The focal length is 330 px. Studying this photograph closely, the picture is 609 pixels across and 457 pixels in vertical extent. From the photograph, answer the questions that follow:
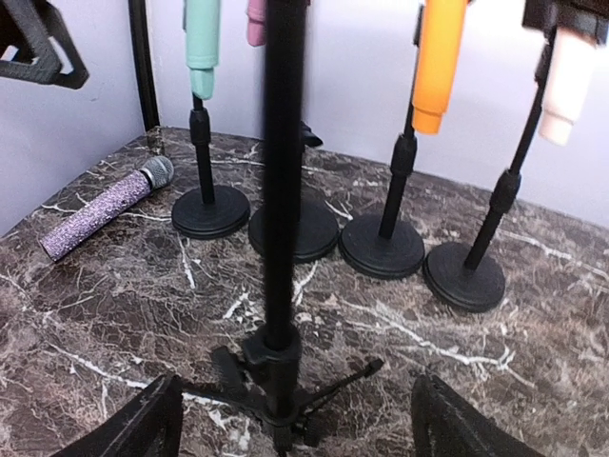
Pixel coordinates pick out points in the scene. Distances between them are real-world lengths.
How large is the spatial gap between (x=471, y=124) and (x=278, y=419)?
21.90 inches

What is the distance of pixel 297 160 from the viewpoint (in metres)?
0.069

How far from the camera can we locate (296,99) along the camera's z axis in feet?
0.199

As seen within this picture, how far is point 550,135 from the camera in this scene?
0.182 meters

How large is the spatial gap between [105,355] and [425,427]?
29.2 cm

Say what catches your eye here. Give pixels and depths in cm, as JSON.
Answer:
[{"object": "tripod stand", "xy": [284, 189], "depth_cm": 7.2}]

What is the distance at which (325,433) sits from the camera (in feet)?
0.735

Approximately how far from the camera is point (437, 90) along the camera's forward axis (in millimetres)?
225

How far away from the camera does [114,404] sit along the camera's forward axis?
0.226 m

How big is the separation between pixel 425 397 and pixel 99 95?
0.734 m

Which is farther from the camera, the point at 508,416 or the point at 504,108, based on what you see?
the point at 504,108

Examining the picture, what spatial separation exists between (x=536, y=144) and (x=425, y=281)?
385 millimetres

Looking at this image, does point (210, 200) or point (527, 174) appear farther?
point (527, 174)

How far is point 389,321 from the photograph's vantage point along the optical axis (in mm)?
313

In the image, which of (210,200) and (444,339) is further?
(210,200)

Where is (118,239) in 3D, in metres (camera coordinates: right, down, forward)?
(-0.236, 0.014, 0.392)

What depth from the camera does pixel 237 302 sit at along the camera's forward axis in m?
0.327

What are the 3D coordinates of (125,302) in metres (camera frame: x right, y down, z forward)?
(-0.184, 0.079, 0.315)
